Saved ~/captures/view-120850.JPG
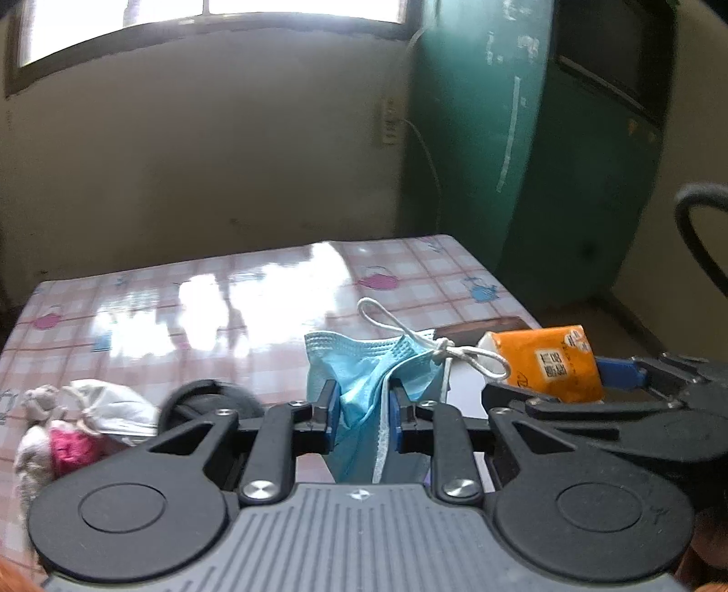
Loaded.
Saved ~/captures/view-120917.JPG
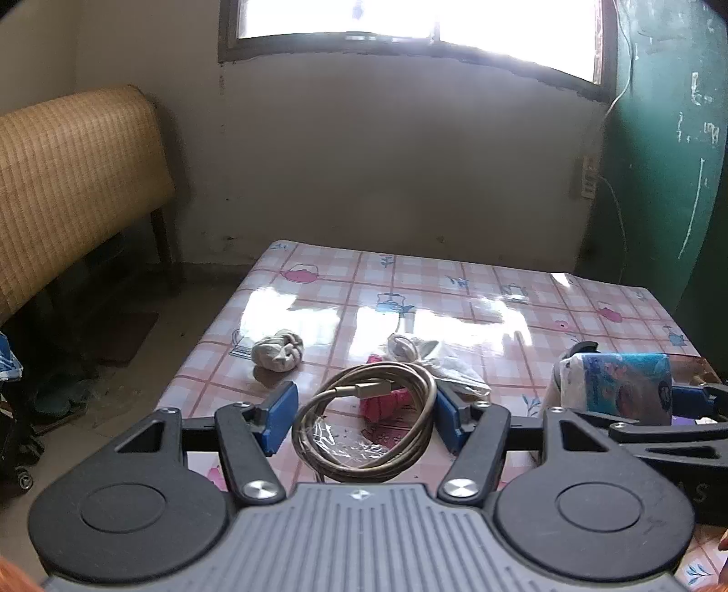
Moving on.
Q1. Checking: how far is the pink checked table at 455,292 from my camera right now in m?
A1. 0.548 m

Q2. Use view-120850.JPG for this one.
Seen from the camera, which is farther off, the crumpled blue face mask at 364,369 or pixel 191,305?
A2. Pixel 191,305

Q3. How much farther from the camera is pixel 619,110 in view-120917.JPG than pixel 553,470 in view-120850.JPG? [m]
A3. 0.731 m

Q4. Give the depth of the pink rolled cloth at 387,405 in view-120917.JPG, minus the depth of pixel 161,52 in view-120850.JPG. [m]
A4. -0.307 m

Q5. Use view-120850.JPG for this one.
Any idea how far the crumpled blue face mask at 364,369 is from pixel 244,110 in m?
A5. 1.029 m

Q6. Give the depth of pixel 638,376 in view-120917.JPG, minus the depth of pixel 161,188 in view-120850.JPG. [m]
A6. -0.771 m

